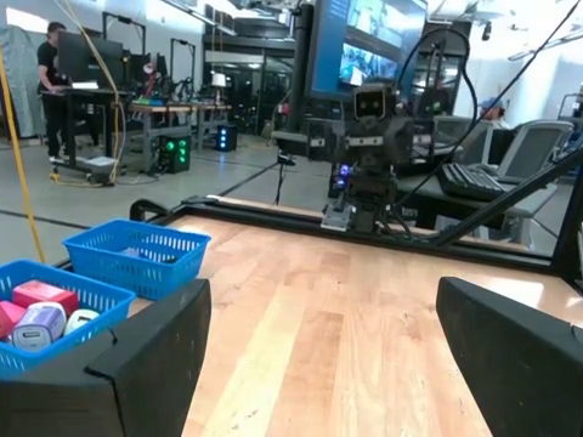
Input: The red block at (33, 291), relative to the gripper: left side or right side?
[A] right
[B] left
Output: B
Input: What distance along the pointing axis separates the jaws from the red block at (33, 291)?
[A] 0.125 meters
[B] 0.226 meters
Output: B
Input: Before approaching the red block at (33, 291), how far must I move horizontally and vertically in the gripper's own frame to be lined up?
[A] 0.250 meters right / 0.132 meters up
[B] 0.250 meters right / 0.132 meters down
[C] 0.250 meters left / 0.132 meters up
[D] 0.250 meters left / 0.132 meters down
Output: D
